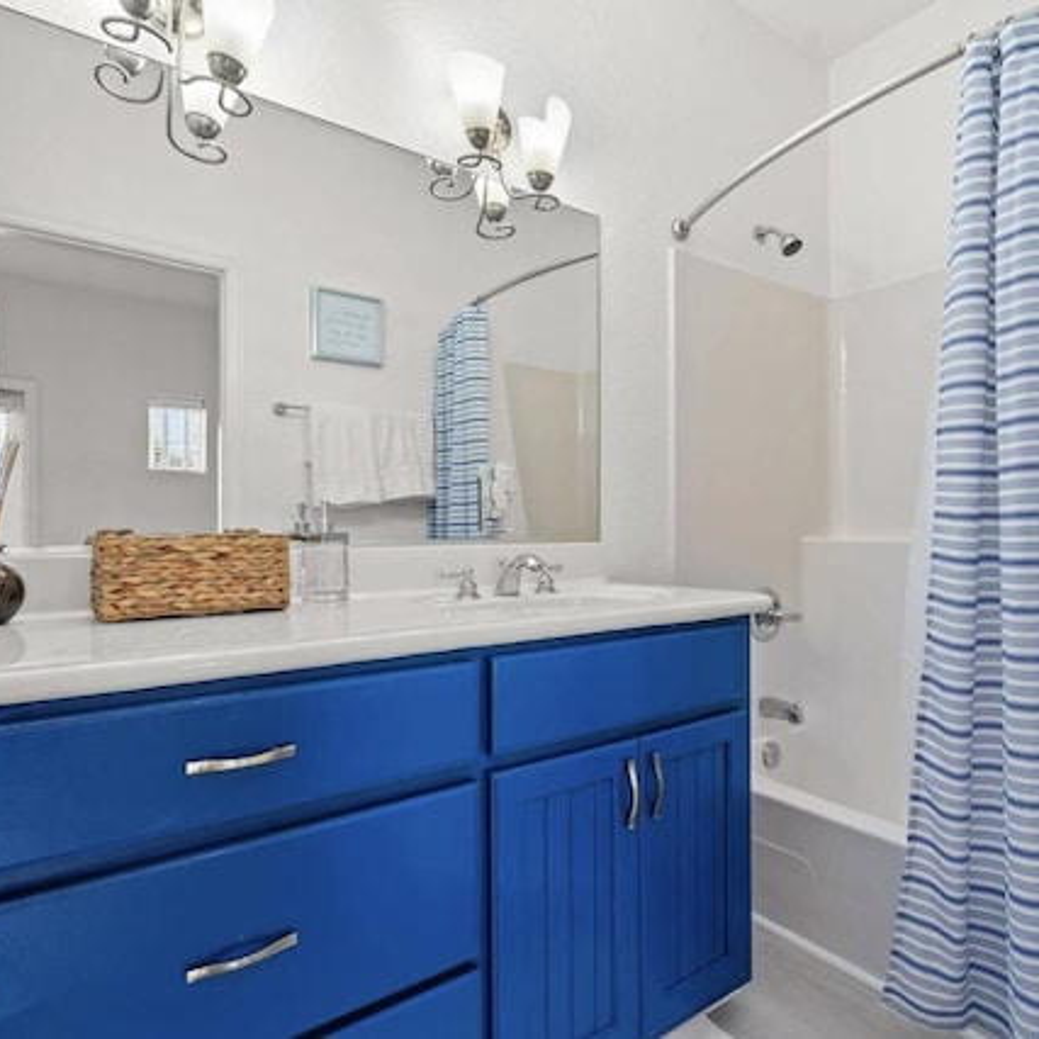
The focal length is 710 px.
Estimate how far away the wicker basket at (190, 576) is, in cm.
111.3
